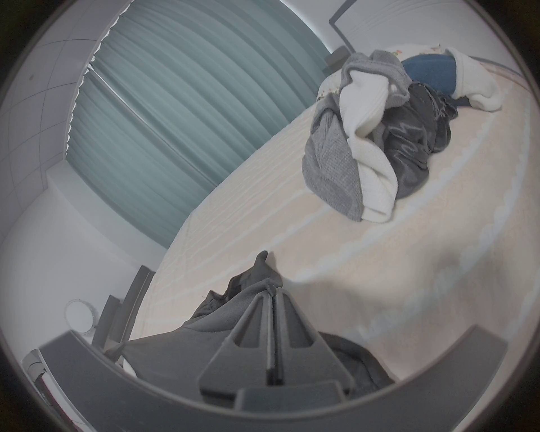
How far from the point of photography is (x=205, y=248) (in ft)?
1.424

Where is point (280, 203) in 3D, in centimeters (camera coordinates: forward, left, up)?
(29.1, -2.2, 2.5)

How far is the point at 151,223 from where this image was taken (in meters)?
1.786

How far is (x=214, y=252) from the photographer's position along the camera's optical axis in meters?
0.365

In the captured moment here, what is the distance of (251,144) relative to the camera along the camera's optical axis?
1307 millimetres

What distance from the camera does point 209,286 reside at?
0.278 metres

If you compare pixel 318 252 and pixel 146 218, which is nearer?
pixel 318 252

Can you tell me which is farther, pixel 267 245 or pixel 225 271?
pixel 225 271

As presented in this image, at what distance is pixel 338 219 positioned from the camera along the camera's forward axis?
17.3cm

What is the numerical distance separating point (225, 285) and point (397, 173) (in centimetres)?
29.6

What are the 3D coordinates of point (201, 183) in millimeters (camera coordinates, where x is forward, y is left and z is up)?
(1500, 756, 361)

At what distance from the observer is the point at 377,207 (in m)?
0.123

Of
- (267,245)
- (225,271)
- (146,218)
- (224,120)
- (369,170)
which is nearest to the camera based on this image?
(369,170)

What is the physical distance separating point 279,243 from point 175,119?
5.201 ft

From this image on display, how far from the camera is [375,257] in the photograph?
11.5cm

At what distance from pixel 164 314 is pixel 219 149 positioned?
1.370m

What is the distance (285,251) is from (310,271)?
52mm

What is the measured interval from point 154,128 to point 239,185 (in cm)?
134.0

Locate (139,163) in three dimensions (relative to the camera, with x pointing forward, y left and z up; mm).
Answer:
(1270, 1492, 609)

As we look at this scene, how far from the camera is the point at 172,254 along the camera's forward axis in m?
0.802

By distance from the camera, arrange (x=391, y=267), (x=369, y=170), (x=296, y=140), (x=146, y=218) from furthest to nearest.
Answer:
1. (x=146, y=218)
2. (x=296, y=140)
3. (x=369, y=170)
4. (x=391, y=267)

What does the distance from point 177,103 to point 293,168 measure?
145.2 centimetres

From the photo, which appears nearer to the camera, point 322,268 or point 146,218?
point 322,268
